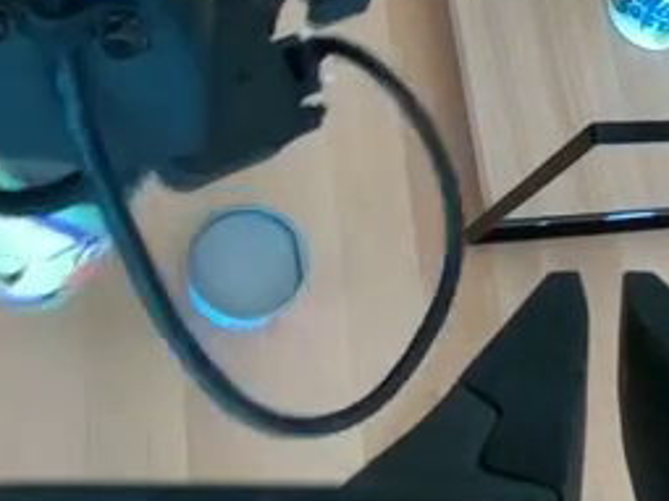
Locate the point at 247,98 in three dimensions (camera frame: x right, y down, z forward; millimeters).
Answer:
(-26, -49, 278)

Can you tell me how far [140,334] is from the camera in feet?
1.61

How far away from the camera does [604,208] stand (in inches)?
20.21

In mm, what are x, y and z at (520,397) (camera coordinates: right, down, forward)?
(16, 12, 71)

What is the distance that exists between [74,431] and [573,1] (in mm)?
397

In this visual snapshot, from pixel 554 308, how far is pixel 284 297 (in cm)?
39.5

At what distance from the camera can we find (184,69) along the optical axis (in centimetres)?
20.5

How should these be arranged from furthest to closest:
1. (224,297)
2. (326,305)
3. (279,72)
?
(326,305) → (224,297) → (279,72)

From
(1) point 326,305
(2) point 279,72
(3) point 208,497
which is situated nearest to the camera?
(3) point 208,497

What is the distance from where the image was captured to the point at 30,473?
0.47 metres

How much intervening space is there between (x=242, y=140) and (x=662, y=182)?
347mm

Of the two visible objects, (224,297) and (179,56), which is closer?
(179,56)

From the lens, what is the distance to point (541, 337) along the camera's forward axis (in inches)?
3.27

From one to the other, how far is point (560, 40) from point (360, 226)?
18.1 centimetres

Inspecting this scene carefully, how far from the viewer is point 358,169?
1.769ft

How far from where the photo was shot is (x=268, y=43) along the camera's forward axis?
0.28 metres

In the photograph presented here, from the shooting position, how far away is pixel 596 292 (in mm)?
547

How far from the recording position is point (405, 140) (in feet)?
1.80

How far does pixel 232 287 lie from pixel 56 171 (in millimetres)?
218

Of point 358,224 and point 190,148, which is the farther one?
point 358,224

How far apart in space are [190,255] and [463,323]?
6.58 inches

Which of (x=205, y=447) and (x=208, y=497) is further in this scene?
(x=205, y=447)

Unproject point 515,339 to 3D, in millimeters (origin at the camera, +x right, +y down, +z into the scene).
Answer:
(18, 9, 83)
